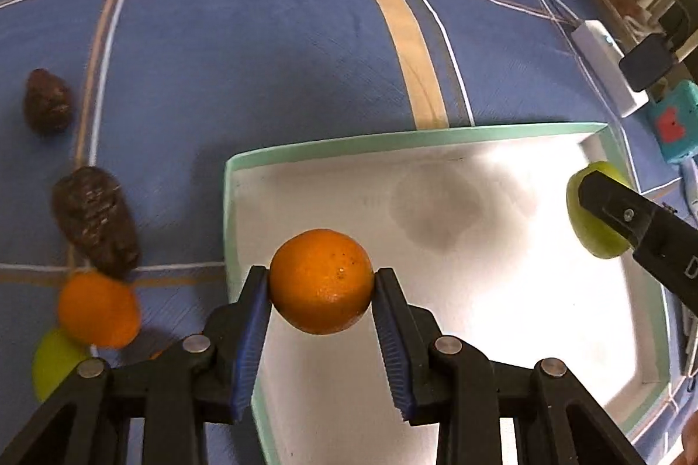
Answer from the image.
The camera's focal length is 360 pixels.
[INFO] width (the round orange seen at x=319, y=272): 3.2 cm
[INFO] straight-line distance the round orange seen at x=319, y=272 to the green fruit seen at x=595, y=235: 13.0 cm
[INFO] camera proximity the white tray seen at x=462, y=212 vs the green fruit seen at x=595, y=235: the green fruit
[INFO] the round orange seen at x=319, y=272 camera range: 10.1 cm
